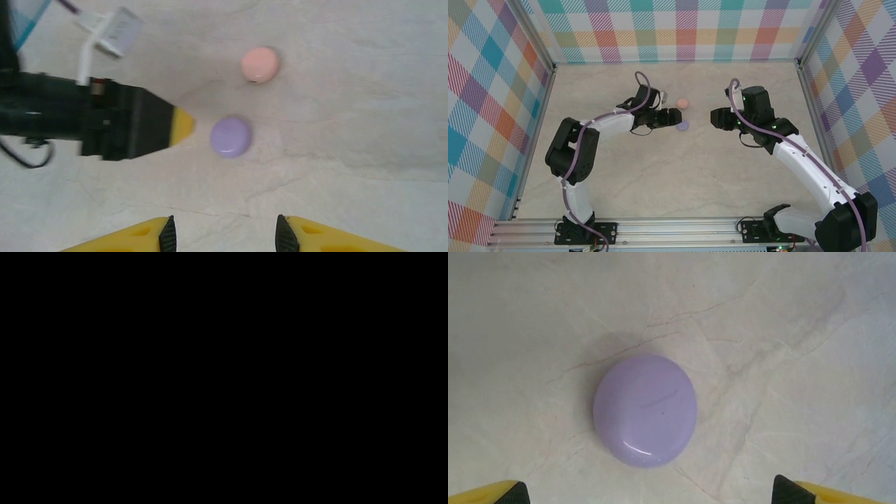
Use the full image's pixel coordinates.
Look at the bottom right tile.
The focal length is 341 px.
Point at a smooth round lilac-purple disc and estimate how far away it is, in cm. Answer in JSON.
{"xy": [643, 409], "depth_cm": 14.0}
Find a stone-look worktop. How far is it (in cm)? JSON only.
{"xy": [827, 292], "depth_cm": 26.0}
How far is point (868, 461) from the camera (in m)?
0.294
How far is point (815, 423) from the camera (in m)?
0.247
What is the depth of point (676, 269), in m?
0.175
